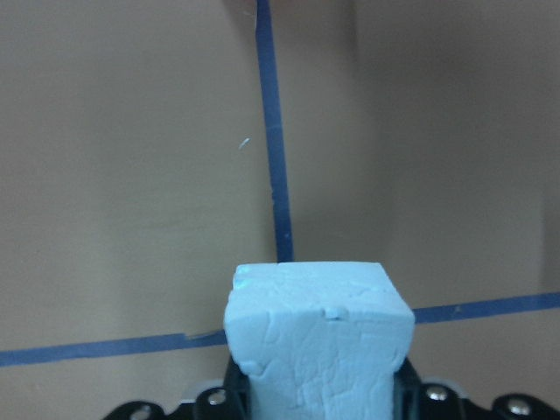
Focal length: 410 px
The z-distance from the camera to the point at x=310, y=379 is 12.9 cm.
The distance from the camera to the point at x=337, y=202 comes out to 23.8 cm.
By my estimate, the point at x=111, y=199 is 23.7 cm from the camera.
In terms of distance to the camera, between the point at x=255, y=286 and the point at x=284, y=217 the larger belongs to the point at x=284, y=217.
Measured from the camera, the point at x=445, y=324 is 24.5 cm away.
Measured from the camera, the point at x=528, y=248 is 24.2 cm away.
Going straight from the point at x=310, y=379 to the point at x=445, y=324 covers 14.8 cm.
